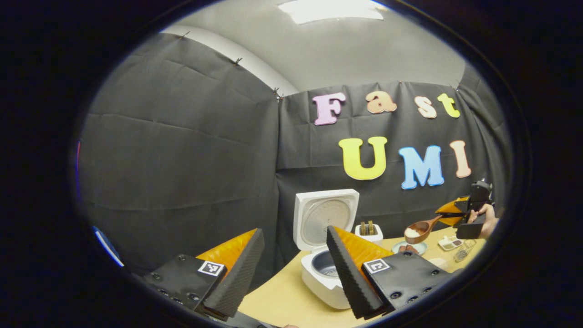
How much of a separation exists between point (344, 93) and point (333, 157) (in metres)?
0.682

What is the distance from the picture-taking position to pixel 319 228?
1.559 ft

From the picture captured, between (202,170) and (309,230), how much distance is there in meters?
0.591

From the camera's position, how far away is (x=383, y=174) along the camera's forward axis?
0.828m

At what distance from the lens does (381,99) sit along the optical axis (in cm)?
89.7

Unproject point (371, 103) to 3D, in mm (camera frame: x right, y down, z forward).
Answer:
(637, -567, 944)

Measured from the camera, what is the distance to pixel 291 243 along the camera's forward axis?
1.037 meters

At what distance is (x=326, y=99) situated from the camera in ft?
3.783

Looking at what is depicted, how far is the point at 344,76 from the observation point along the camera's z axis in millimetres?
2275

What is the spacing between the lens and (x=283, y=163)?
4.007 feet

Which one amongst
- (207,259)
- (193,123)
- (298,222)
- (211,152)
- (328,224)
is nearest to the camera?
(207,259)

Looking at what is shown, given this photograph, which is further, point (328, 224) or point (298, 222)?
point (328, 224)

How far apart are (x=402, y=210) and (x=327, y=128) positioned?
0.891 metres

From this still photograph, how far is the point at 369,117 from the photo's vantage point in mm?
942

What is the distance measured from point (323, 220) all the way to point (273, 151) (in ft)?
2.949

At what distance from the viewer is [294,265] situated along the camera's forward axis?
0.547 meters

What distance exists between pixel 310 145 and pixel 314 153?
8.7 cm

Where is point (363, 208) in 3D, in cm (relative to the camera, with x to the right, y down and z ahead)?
(47.9, 32.4, 85.3)

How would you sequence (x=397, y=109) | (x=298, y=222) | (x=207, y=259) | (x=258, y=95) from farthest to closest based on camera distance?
(x=258, y=95)
(x=397, y=109)
(x=298, y=222)
(x=207, y=259)

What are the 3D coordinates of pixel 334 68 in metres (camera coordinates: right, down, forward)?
(0.800, -2.116, 2.098)

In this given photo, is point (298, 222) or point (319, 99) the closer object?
point (298, 222)

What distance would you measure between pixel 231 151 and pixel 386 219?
111.7 centimetres

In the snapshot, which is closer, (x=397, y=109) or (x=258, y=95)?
(x=397, y=109)
